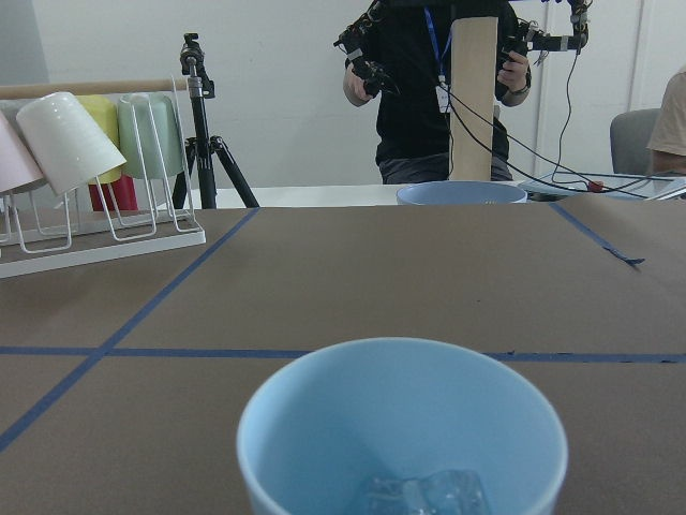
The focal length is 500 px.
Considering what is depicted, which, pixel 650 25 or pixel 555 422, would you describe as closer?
pixel 555 422

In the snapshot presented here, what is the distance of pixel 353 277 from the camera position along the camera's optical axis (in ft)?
1.456

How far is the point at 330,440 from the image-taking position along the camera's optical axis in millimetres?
162

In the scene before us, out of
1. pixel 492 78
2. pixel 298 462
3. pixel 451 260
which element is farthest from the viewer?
pixel 492 78

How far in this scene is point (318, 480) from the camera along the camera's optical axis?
164mm

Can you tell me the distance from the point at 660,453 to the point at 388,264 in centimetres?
27.8

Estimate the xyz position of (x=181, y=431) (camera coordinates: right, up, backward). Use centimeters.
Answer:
(-8.2, -8.7, -25.4)

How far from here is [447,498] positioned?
162mm

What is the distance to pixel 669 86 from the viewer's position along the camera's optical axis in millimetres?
1508

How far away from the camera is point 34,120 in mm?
462

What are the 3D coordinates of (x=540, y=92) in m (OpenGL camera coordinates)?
(0.928, 0.789, -2.346)

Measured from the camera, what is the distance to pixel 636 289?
0.394 metres

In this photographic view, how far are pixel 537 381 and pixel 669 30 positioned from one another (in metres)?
2.613

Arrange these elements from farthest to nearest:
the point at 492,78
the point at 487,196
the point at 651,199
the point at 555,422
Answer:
the point at 492,78 > the point at 651,199 > the point at 487,196 > the point at 555,422

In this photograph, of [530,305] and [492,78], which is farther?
[492,78]

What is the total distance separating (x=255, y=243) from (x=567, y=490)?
41.1 centimetres

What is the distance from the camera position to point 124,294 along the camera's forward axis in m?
0.428

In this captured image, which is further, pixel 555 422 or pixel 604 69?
pixel 604 69

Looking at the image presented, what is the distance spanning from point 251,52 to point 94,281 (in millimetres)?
2142

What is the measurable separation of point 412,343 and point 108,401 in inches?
8.11

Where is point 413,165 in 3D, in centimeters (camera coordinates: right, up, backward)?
(21.6, 29.4, -154.9)

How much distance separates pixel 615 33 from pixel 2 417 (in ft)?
8.751

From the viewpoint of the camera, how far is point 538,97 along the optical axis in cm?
235.5
